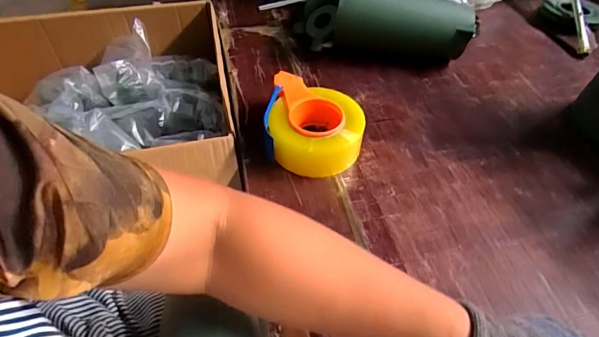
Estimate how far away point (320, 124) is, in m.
0.550
